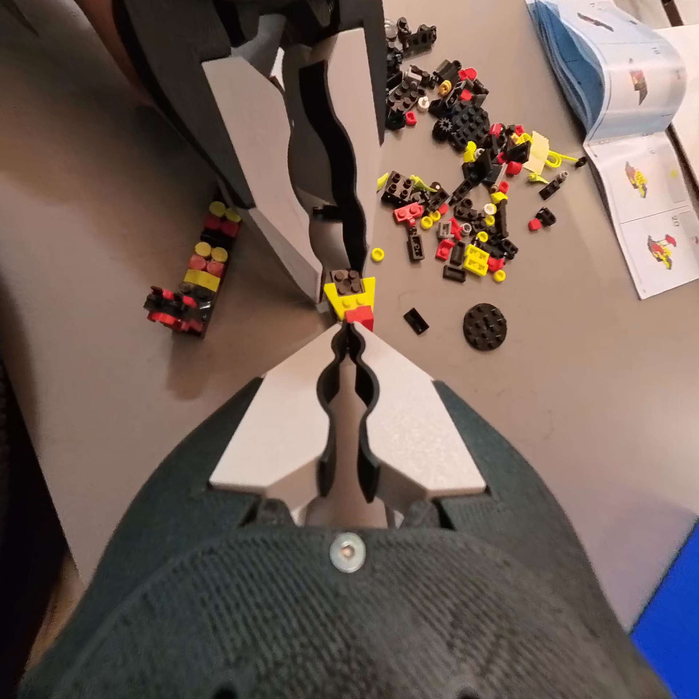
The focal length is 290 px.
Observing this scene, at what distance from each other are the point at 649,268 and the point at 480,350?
0.179 metres

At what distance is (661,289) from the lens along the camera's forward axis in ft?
0.792

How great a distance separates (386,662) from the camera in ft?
0.128

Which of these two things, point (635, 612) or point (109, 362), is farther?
point (635, 612)

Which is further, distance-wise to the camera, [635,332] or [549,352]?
[635,332]

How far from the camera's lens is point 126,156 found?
0.158 meters

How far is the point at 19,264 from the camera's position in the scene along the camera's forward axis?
14.1 cm

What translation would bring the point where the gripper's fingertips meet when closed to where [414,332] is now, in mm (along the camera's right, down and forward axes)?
(41, 4, 34)

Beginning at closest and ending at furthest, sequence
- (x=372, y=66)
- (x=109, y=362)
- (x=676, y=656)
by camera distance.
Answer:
1. (x=372, y=66)
2. (x=109, y=362)
3. (x=676, y=656)

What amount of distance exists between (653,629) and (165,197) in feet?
1.301

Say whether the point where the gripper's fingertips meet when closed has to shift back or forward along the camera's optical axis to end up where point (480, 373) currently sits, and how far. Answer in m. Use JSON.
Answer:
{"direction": "forward", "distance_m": 0.041}

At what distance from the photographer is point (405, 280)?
0.622ft

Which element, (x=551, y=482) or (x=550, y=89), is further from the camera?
(x=550, y=89)

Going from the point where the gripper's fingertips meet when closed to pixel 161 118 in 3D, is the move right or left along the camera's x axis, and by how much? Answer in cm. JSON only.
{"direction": "left", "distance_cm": 10.5}

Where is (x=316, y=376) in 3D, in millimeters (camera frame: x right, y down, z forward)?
(-11, 9, 96)

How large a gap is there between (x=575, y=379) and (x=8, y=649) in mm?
343

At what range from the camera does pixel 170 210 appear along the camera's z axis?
0.526ft

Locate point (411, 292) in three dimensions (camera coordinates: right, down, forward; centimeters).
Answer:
(4.0, -3.7, 18.9)

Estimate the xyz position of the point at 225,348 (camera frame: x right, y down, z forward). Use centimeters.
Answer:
(-6.7, 0.0, 15.9)

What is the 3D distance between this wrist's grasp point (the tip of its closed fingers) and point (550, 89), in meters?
0.271

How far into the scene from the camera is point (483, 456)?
71mm

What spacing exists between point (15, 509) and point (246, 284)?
0.143 metres

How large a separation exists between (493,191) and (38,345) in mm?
284

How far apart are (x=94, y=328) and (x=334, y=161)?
0.143 meters

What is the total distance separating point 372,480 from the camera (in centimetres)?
7.4

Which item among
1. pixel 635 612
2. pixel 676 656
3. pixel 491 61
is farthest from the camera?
pixel 491 61

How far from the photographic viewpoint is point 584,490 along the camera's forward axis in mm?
201
